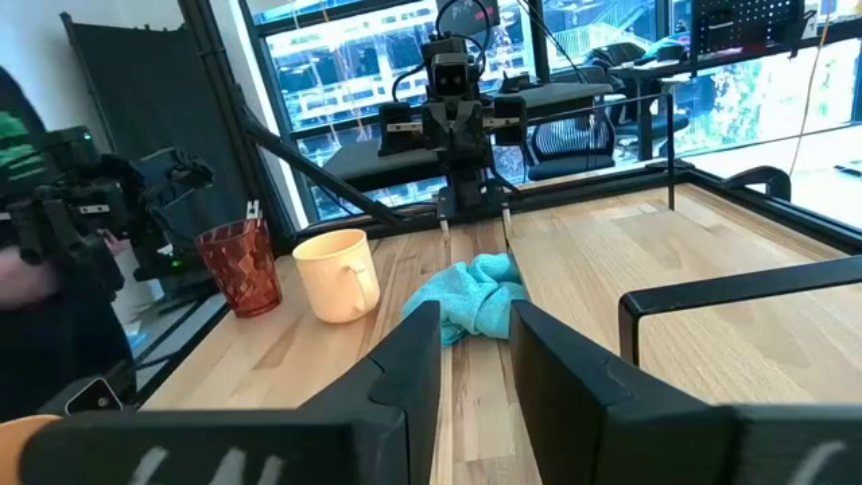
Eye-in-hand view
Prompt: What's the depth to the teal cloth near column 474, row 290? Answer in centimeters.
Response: 43.1

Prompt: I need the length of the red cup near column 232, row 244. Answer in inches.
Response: 5.2

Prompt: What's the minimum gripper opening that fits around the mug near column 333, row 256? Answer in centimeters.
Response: 7.9

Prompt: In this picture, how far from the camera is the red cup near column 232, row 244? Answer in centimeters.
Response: 54.9

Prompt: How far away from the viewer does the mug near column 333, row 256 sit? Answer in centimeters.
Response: 46.7

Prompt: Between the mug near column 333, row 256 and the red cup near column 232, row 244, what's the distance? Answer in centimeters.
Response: 17.0

